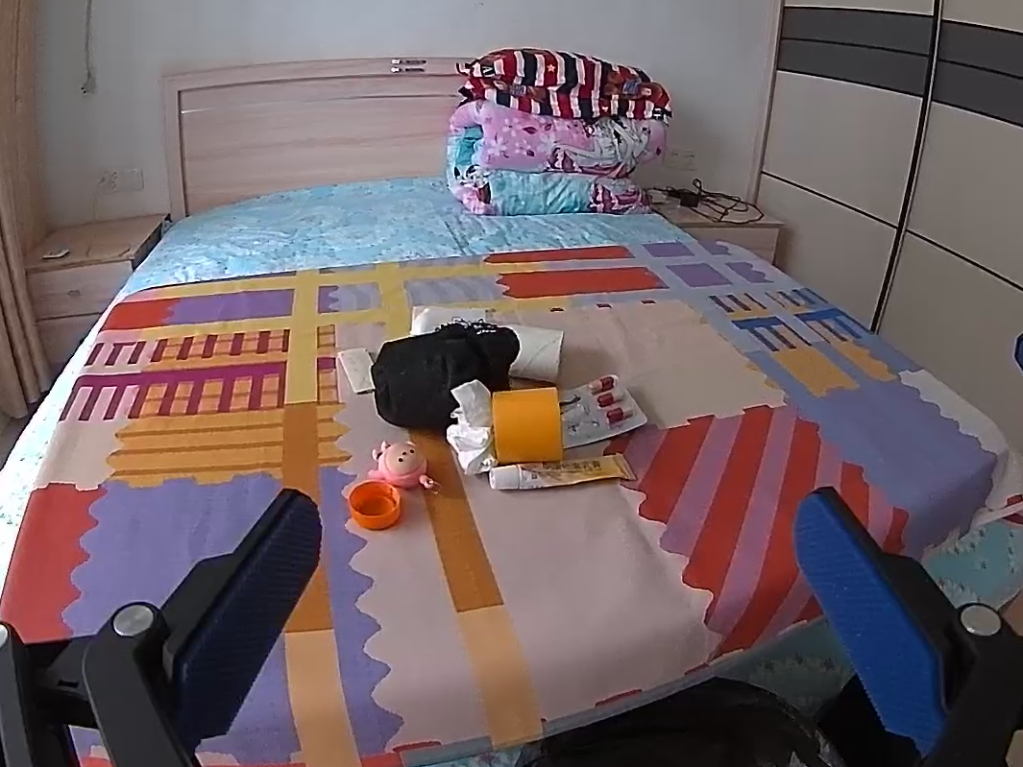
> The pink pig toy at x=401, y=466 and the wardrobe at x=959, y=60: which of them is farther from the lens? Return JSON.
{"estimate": "wardrobe"}
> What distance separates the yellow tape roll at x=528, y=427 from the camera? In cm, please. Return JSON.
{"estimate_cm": 34.7}
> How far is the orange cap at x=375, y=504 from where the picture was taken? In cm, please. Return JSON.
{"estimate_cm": 32.4}
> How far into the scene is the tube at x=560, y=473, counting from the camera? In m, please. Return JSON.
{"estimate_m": 0.362}
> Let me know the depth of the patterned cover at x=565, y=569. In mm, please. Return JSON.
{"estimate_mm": 302}
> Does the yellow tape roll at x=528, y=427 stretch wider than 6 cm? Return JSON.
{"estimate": false}
